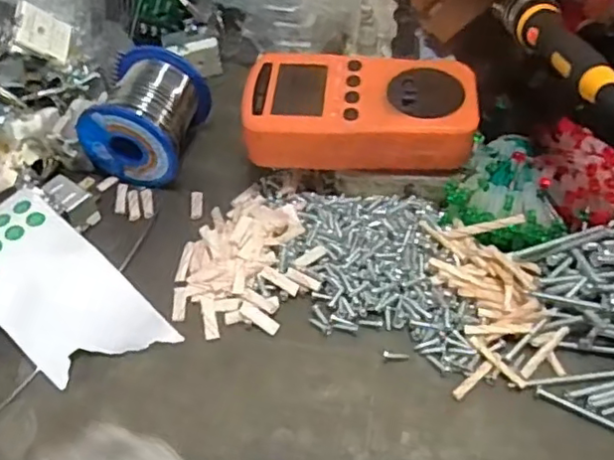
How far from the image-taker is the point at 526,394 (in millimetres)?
302

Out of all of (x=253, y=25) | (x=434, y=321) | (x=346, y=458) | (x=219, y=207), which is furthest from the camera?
(x=253, y=25)

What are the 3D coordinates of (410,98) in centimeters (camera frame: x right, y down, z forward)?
(5.7, -7.2, 33.8)

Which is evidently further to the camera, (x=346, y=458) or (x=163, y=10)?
(x=163, y=10)

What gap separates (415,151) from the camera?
0.332m

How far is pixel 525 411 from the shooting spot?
298mm

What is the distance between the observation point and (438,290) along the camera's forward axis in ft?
1.066

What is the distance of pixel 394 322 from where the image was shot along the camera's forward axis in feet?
1.067

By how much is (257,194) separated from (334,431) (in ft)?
0.504

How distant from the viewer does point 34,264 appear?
323mm

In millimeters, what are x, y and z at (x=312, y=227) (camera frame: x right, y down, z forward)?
(3, -2, 356)

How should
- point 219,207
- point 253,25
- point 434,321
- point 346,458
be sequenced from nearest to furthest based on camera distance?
point 346,458
point 434,321
point 219,207
point 253,25

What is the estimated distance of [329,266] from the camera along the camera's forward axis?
342mm

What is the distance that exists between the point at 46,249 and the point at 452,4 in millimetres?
291

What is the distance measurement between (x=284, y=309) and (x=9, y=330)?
0.468 ft

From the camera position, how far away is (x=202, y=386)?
1.014 ft

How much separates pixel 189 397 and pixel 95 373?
5.3cm

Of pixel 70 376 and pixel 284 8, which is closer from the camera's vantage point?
pixel 70 376

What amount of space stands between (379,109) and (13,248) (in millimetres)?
209

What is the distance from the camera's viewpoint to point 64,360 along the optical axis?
313 millimetres

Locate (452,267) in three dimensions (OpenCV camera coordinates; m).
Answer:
(0.078, 0.020, 0.327)

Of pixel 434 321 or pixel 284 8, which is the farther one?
pixel 284 8

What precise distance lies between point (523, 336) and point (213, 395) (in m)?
0.161
